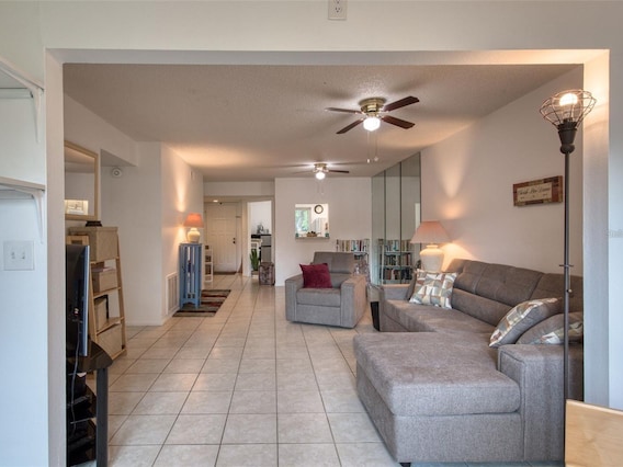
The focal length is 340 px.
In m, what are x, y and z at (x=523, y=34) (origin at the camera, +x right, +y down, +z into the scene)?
(0.96, -0.91, 1.57)

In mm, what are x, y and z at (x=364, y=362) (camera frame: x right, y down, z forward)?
(336, 825, 2167)

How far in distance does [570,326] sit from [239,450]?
6.54 feet

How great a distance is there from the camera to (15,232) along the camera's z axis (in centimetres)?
139

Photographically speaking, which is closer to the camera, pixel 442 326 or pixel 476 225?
pixel 442 326

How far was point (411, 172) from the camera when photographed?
222 inches

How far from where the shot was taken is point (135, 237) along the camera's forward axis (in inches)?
169

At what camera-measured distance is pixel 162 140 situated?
14.1 ft

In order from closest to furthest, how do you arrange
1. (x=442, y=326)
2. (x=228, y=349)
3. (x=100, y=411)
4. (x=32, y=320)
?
1. (x=32, y=320)
2. (x=100, y=411)
3. (x=442, y=326)
4. (x=228, y=349)

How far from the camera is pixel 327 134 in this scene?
161 inches

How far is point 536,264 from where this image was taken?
2970mm

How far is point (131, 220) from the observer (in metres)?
4.30

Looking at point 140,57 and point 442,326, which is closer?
point 140,57

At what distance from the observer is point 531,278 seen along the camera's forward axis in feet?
9.00

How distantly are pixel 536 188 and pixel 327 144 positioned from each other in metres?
2.49

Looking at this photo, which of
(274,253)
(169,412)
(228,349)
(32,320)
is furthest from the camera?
(274,253)

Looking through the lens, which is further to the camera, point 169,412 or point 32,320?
point 169,412

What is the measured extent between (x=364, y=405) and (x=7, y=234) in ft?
7.37

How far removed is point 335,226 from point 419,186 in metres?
2.46

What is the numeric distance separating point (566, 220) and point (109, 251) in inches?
139

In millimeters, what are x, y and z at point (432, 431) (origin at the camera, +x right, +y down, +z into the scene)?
(604, 993, 1714)

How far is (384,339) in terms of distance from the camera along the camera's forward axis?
2351 millimetres

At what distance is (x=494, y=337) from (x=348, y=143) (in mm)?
3041
